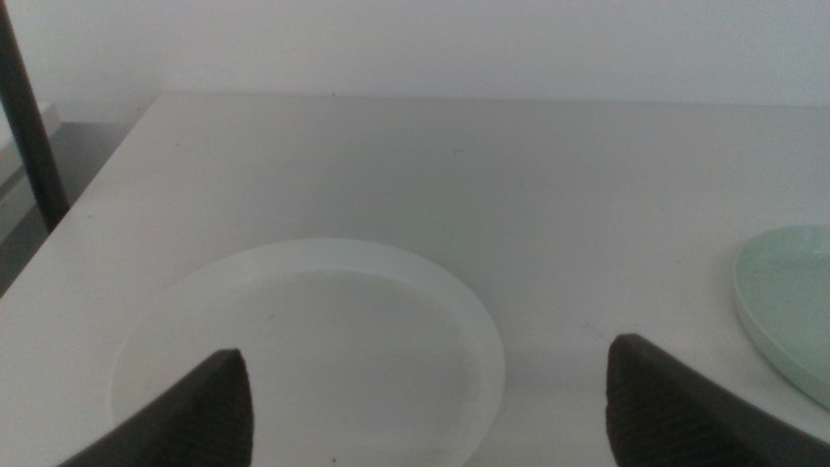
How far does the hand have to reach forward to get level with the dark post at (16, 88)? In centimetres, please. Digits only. 27.8
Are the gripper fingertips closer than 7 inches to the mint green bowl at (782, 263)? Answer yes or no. No
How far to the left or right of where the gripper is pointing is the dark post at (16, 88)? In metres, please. left by 0.254
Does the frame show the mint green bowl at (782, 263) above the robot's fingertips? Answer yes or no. Yes
